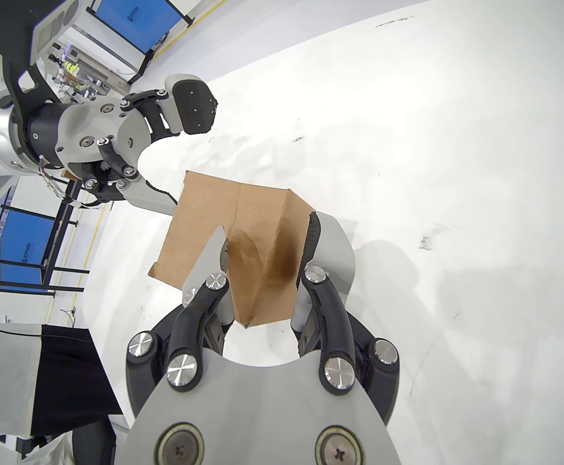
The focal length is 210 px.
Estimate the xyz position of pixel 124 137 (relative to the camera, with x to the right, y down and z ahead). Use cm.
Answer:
(-12.0, -7.6, 17.6)

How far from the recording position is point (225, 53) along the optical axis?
5.796 ft

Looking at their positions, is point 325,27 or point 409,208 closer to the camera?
point 409,208

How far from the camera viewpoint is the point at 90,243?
258.0 centimetres

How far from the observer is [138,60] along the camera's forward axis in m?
3.387

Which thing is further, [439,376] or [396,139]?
[396,139]

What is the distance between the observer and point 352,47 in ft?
0.701

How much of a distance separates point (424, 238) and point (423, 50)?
0.168m

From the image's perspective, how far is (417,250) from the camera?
138 mm

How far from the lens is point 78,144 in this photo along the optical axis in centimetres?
15.9

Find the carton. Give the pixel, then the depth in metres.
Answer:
(206, 219), 0.136 metres

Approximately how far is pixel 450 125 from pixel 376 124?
0.055 meters

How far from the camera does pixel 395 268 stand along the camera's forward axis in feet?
0.473

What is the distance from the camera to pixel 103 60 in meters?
3.265

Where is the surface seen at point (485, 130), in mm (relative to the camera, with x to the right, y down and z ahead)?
(149, -67, 127)

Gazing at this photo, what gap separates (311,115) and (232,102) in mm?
168

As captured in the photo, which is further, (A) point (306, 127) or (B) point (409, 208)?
(A) point (306, 127)

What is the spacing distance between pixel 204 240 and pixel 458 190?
0.560 ft
